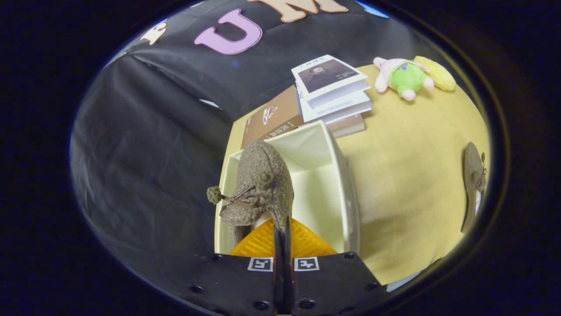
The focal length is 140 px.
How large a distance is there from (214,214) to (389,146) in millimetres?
760

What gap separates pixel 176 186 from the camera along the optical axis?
20.06 inches

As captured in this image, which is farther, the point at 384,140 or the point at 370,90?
the point at 370,90

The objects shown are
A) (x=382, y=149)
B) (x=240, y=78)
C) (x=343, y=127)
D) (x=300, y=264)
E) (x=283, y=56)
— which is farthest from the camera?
(x=240, y=78)

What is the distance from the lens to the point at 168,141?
1.732 ft

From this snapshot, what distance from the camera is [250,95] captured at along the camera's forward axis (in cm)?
75.9

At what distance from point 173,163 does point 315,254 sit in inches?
27.85

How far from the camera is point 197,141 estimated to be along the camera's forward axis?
0.666m

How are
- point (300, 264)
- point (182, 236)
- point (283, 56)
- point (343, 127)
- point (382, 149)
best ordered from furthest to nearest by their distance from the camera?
point (283, 56) > point (182, 236) > point (343, 127) > point (382, 149) > point (300, 264)

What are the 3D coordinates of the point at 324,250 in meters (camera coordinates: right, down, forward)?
(0.029, 0.071, 0.082)

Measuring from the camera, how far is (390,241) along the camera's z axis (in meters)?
0.181

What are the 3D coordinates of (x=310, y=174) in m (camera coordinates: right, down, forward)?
(0.058, 0.028, 0.318)

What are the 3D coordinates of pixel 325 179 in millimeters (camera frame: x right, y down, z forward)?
(88, 39, 292)

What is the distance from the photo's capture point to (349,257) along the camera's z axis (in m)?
0.062

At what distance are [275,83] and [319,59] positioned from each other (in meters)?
0.364

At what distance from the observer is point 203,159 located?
669mm

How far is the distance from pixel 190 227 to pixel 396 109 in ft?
2.955

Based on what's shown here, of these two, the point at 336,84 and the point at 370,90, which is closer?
the point at 336,84

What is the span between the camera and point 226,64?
0.543m

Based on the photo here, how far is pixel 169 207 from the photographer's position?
445 millimetres

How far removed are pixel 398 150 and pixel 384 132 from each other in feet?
0.206

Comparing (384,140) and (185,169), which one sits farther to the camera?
(185,169)

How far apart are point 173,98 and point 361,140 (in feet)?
3.032
